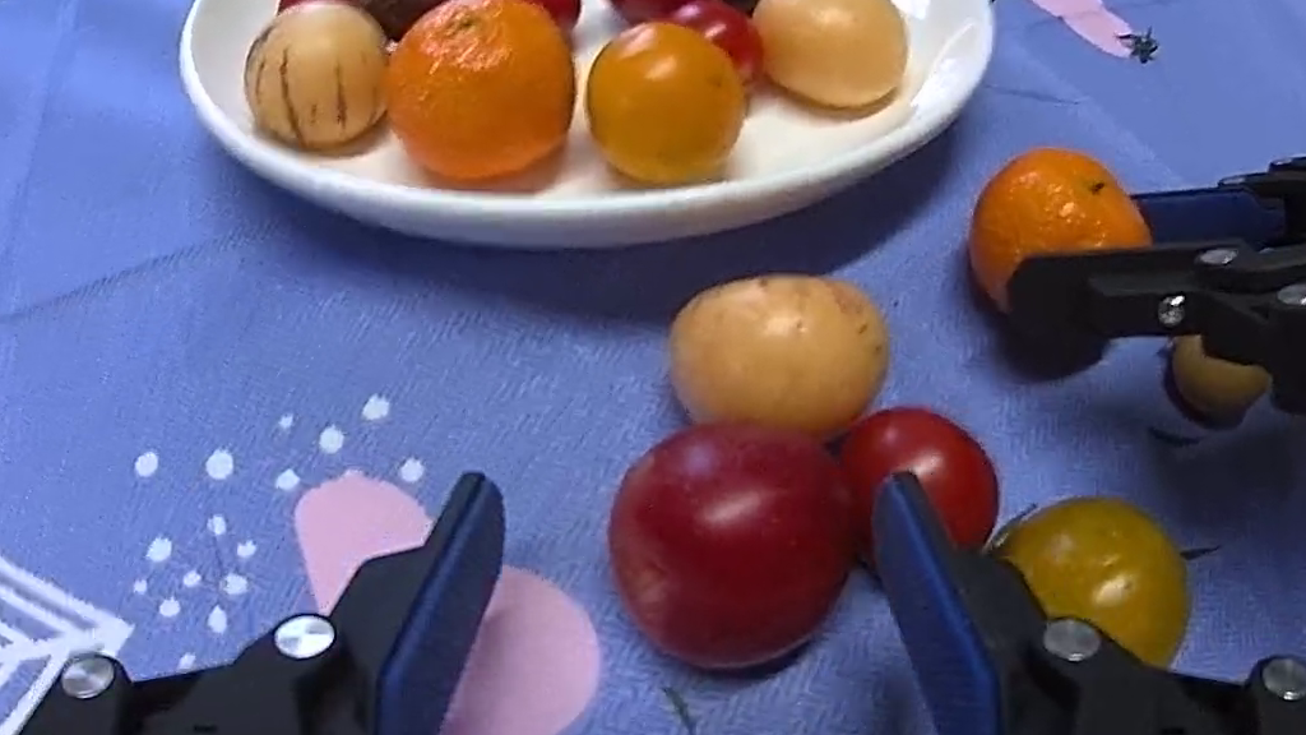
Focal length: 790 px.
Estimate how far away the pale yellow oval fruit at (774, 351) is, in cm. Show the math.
Real size ≈ 4.1 cm
Edges: (669, 338), (888, 366)
Size in the image = sqrt((888 - 669)^2 + (366 - 338)^2) = 221 px
Depth = focal length * real size / size in the image = 790 * 4.1 / 221 = 14.7 cm
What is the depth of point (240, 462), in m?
0.14
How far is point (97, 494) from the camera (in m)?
0.13
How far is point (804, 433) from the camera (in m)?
0.14
